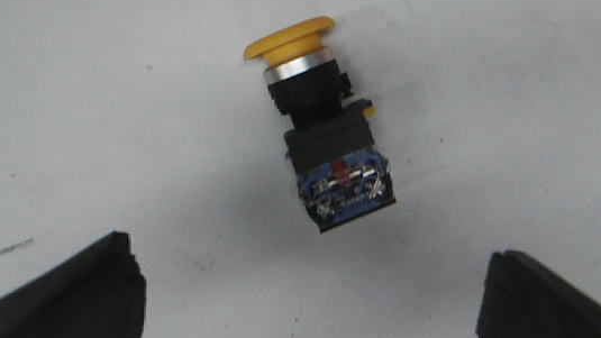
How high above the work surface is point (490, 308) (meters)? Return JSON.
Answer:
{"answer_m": 0.130}
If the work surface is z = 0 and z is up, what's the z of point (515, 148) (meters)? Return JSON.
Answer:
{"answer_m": 0.000}
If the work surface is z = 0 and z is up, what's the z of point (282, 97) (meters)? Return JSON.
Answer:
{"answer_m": 0.024}
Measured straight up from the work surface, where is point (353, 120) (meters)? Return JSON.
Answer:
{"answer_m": 0.027}
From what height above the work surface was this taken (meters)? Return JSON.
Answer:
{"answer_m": 0.237}
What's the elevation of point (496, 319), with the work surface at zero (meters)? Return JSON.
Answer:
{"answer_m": 0.133}
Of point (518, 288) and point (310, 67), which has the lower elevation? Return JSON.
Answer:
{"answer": "point (310, 67)"}
